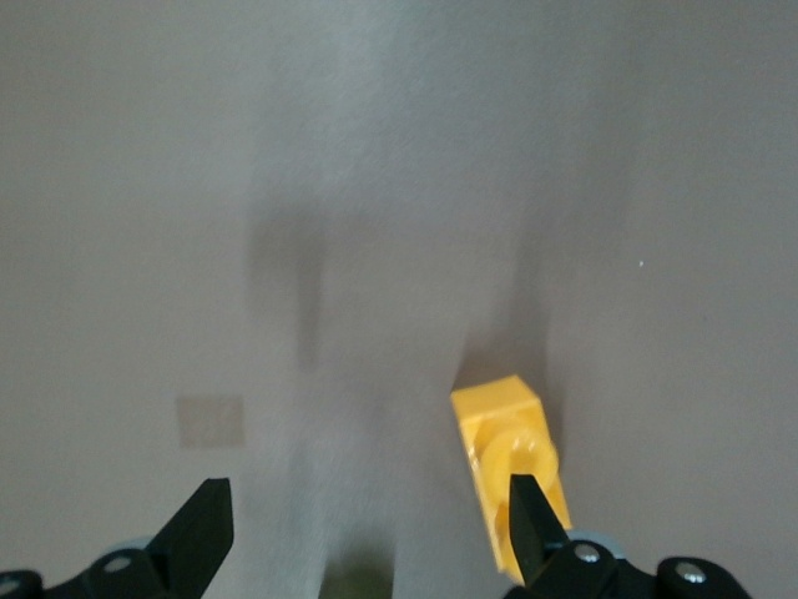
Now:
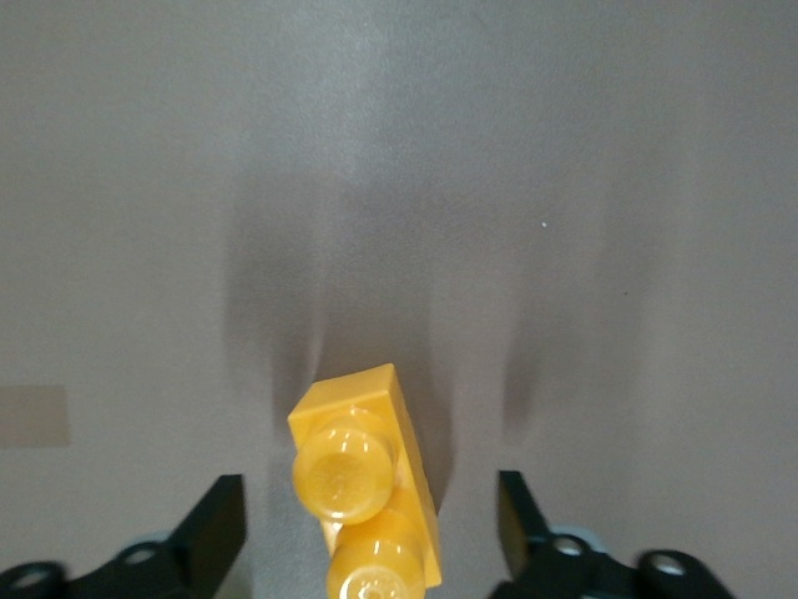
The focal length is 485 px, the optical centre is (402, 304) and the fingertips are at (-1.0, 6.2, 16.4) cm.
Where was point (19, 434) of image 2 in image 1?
[202, 436]
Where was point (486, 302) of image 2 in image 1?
[593, 326]
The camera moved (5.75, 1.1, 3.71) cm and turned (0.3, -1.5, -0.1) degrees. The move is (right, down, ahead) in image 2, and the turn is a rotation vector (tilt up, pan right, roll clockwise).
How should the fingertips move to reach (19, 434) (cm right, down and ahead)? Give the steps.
In image 1: (202, 436)
Lens distortion: small
Corrected for the turn = (202, 436) rotated by (-0.3, 1.5, 0.1) degrees = (216, 437)
Parallax in x = 216 - 19 = 197 px
Pixels from centre = 216 - 402 = -186 px
Depth = (focal length × move right - pixels from centre × move ahead) / parallax = (485 × 5.75 - (-186) × 3.71) / 197 = (2788.75 - (-690.06)) / 197 = 3478.81 / 197 = 17.7 cm
Right of the camera ≈ -14.2 cm
Down from the camera ≈ 4.8 cm
Offset = (right, down, depth) - fingertips = (-14.2, 4.8, 17.7) - (-1.0, 6.2, 16.4) = (-13.2, -1.4, 1.3) cm
Would closing now pinch that exact spot? no
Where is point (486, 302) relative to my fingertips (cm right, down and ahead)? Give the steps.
In image 1: (593, 326)
Lens distortion: small
Corrected for the turn = (593, 326) rotated by (-0.3, 1.5, 0.1) degrees = (608, 329)
Parallax in x = 608 - 486 = 122 px
Pixels from centre = 608 - 402 = 206 px
Depth = (focal length × move right - pixels from centre × move ahead) / parallax = (485 × 5.75 - 206 × 3.71) / 122 = (2788.75 - 764.26) / 122 = 2024.49 / 122 = 16.6 cm
Right of the camera = (x - centre x) × depth / focal length = (486 - 402) × 16.6 / 485 = 2.9 cm
Down from the camera = (y - centre y) × depth / focal length = (302 - 304) × 16.6 / 485 = -0.1 cm
Offset = (right, down, depth) - fingertips = (2.9, -0.1, 16.6) - (-1.0, 6.2, 16.4) = (3.9, -6.3, 0.2) cm
Would closing now pinch that exact spot? no
